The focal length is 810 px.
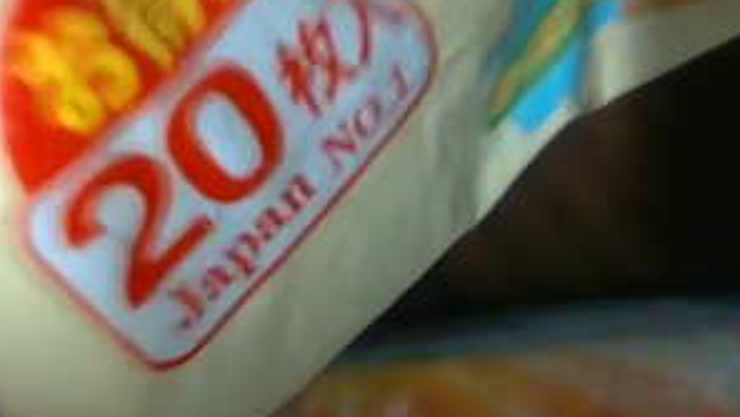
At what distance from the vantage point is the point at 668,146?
11.5 cm

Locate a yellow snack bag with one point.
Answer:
[213, 101]

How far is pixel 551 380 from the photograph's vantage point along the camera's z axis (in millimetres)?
85

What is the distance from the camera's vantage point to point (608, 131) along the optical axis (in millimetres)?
114

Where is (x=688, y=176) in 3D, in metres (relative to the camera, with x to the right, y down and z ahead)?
(0.043, -0.004, 0.116)

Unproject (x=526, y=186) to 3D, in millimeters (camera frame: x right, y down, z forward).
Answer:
(21, -3, 115)

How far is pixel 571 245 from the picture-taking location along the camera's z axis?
116mm

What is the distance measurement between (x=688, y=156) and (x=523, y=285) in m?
0.028

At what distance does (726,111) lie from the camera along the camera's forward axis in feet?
0.377

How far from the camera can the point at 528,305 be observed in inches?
4.51

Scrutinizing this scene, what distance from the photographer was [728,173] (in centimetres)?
11.6

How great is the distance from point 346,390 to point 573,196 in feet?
0.153

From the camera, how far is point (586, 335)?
91 millimetres

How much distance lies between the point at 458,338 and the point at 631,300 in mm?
34
